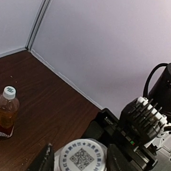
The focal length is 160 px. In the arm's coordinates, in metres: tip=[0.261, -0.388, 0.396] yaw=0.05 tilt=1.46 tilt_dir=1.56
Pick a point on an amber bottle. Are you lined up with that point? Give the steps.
Amber bottle: at (5, 114)
Going straight down, the gripper lands at: (80, 151)
Error right in the image ≈ -0.087 m
Error up in the image ≈ 0.199 m
Image right, in the arm's axes = (cos(yaw), sin(yaw)) = (cos(0.05), sin(0.05)) = (0.999, 0.050)
Image up, in the arm's axes = (-sin(yaw), cos(yaw)) = (-0.050, 0.999)
Move = error right × image right + error up × image up = -0.087 × (0.999, 0.050) + 0.199 × (-0.050, 0.999) = (-0.097, 0.194) m
New position = tip + move = (0.261, -0.388) + (-0.097, 0.194) = (0.164, -0.194) m
Length of the move = √((-0.097)² + 0.194²) = 0.217 m
Lined up (within 0.02 m)? 0.217 ≥ 0.02, so no
